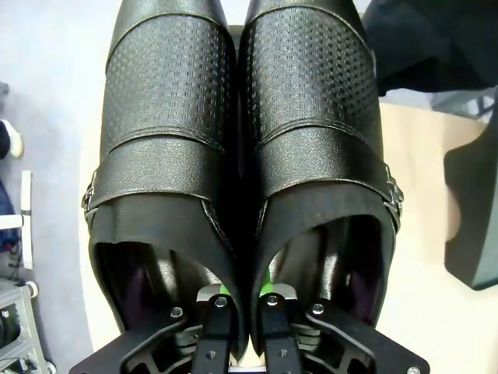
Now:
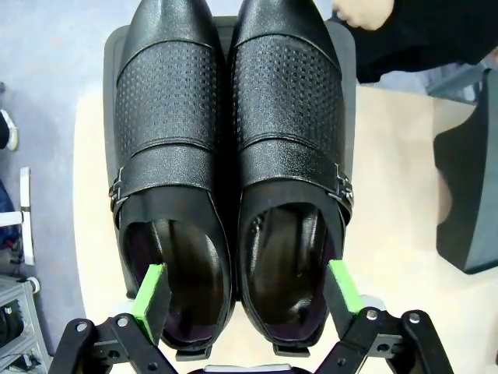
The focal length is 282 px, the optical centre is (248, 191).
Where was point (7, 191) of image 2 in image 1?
[8, 193]
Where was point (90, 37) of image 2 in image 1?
[97, 43]
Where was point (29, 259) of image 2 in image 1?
[28, 263]
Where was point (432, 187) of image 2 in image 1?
[441, 203]
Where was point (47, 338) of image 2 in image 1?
[44, 343]
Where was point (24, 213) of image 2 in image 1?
[24, 216]
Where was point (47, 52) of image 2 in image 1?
[54, 57]
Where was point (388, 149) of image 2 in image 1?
[399, 164]
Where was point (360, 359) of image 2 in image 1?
on the gripper
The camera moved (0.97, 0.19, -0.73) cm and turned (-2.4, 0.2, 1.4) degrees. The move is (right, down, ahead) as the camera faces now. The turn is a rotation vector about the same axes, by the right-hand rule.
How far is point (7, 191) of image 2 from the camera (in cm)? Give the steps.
In image 1: (8, 193)
Lens distortion: too large to triangulate
Estimated depth ≈ 113.6 cm
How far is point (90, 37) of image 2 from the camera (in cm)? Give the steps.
In image 1: (97, 43)
Lens distortion: too large to triangulate
Estimated depth ≈ 116.4 cm
